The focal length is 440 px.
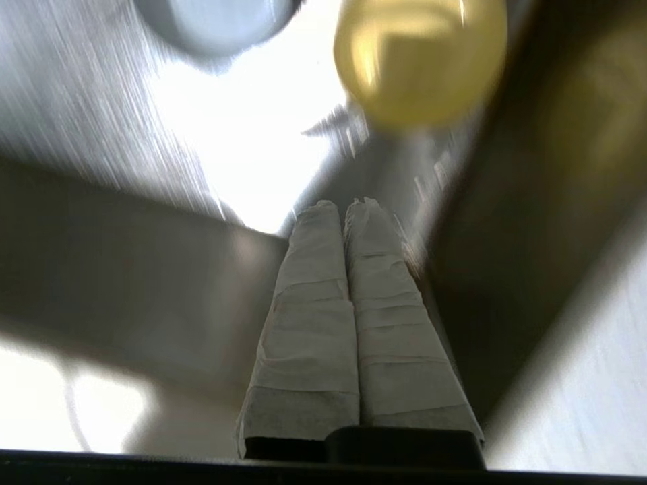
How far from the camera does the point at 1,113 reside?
0.344m

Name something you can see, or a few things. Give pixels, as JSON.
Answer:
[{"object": "blue-white bowl", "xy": [216, 23]}, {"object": "yellow-green bowl", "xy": [421, 60]}]

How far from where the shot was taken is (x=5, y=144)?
35.0cm

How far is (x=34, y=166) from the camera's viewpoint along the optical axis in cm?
35.7

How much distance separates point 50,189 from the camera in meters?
0.362
